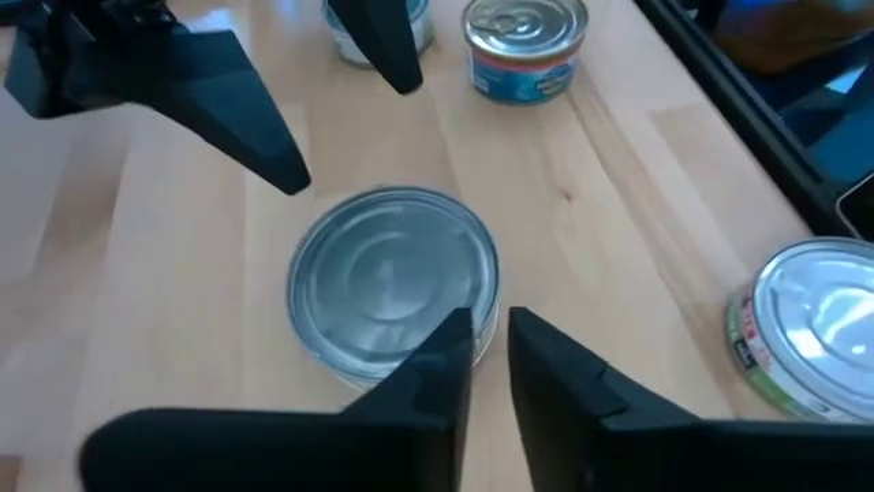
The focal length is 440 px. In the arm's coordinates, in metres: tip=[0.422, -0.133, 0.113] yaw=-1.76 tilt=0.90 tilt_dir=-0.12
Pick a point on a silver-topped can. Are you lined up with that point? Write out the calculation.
Silver-topped can: pixel (523, 33)
Where the gripper would land, going straight down: (483, 419)
Gap right in the picture ≈ 0.038 m
Gap up in the picture ≈ 0.227 m
Picture right, in the arm's axes = (cos(yaw), sin(yaw)) = (cos(-1.76), sin(-1.76)) = (-0.188, -0.982)
Picture up, in the arm's axes = (-sin(yaw), cos(yaw)) = (0.982, -0.188)
Move = gap right × picture right + gap up × picture up = 0.038 × (-0.188, -0.982) + 0.227 × (0.982, -0.188) = (0.216, -0.080) m
Goal = tip + move = (0.422, -0.133) + (0.216, -0.080) = (0.638, -0.213) m
Distance to move = √(0.216² + (-0.080)²) = 0.230 m
Lined up (within 0.02 m)? 0.230 ≥ 0.02, so no
